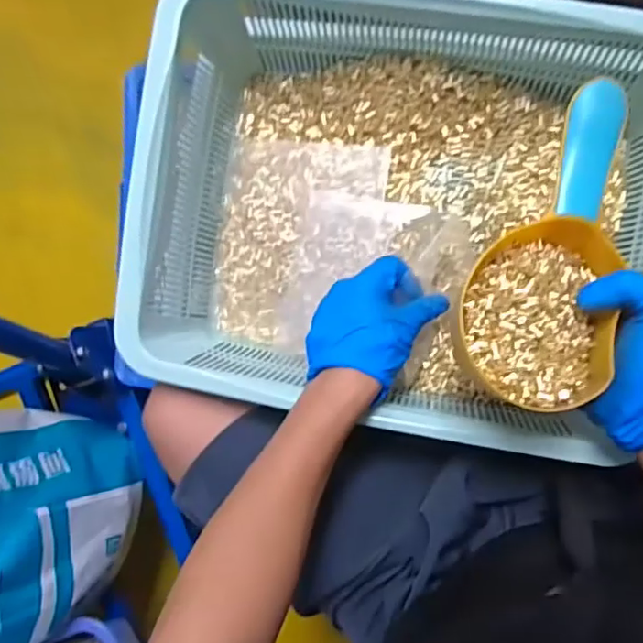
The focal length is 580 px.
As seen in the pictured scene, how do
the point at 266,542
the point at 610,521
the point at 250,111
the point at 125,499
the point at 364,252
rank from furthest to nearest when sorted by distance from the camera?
the point at 125,499 → the point at 250,111 → the point at 364,252 → the point at 610,521 → the point at 266,542

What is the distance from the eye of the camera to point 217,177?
570 mm

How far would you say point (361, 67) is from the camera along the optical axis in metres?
0.52

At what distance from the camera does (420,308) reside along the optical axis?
17.97 inches

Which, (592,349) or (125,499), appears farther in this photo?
(125,499)

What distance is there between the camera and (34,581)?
55.6cm

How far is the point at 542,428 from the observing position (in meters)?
0.44

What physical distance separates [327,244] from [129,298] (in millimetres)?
174

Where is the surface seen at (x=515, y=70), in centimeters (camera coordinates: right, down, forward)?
(16.2, -20.4, 49.3)

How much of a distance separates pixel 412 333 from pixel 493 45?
0.24m

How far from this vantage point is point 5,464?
596mm

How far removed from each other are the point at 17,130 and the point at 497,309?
0.88 metres

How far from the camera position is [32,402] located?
69.8 centimetres

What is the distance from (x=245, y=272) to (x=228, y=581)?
0.31 m

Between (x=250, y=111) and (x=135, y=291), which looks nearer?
(x=135, y=291)

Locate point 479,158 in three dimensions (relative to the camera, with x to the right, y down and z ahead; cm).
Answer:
(14.2, -14.1, 52.5)

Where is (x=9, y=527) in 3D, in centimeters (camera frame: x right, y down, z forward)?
(-30.2, 20.3, 56.0)

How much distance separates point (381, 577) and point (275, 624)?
0.484 ft

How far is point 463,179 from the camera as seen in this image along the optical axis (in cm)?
52.4

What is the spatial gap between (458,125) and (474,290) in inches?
8.54

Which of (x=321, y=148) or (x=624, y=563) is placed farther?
(x=321, y=148)

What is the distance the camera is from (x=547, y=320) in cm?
36.1

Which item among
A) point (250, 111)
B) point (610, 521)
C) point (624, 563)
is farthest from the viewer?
point (250, 111)
